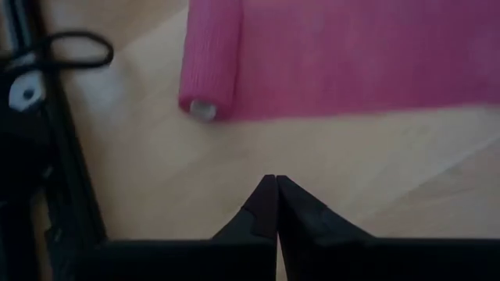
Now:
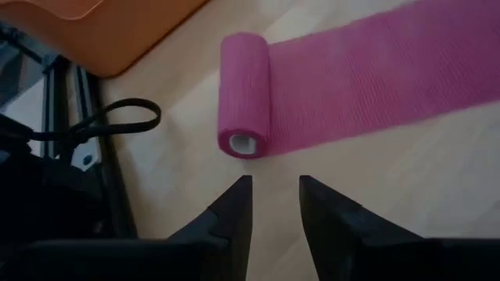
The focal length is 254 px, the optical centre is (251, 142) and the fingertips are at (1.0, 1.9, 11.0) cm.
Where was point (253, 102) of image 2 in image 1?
[218, 68]
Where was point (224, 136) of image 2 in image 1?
[184, 100]
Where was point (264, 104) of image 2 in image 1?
[230, 70]
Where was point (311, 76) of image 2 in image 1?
[281, 45]
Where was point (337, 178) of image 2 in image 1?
[287, 155]
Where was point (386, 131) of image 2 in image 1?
[339, 118]
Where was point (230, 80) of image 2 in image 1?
[197, 42]
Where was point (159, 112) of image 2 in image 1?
[112, 50]
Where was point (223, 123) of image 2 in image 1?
[186, 87]
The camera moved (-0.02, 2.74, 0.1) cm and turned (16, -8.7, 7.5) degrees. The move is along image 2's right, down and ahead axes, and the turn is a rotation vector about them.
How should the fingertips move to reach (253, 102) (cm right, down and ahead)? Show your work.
Match in image 1: (218, 68)
Lens distortion: small
Without the rotation = (218, 68) rotated by (-16, 8.7, -7.5) degrees = (253, 143)
Disparity in y = 143 - 102 = 41 px
Pixels from centre = 143 - 142 = 1 px
Depth = (focal length · move down - pixels from centre · move ahead) / disparity = (254 · 2.74 - 1 · 0.1) / 41 = (695.96 - 0.1) / 41 = 695.86 / 41 = 17.0 cm
Right of the camera = (x - centre x) · depth / focal length = (253 - 251) · 17.0 / 254 = 0.1 cm
Down from the camera = (y - centre y) · depth / focal length = (102 - 142) · 17.0 / 254 = -2.7 cm
Offset = (right, down, depth) - fingertips = (0.1, -2.7, 17.0) - (1.0, 1.9, 11.0) = (-0.9, -4.6, 6.0) cm
Would closing now pinch that exact spot? no
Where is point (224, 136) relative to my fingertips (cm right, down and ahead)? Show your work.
Match in image 1: (184, 100)
Lens distortion: small
Without the rotation = (184, 100) rotated by (-16, 8.7, -7.5) degrees = (224, 178)
Disparity in y = 178 - 136 = 42 px
Pixels from centre = 178 - 142 = 36 px
Depth = (focal length · move down - pixels from centre · move ahead) / disparity = (254 · 2.74 - 36 · 0.1) / 42 = (695.96 - 3.6) / 42 = 692.36 / 42 = 16.5 cm
Right of the camera = (x - centre x) · depth / focal length = (224 - 251) · 16.5 / 254 = -1.8 cm
Down from the camera = (y - centre y) · depth / focal length = (136 - 142) · 16.5 / 254 = -0.4 cm
Offset = (right, down, depth) - fingertips = (-1.8, -0.4, 16.5) - (1.0, 1.9, 11.0) = (-2.8, -2.3, 5.5) cm
Would closing now pinch that exact spot? no
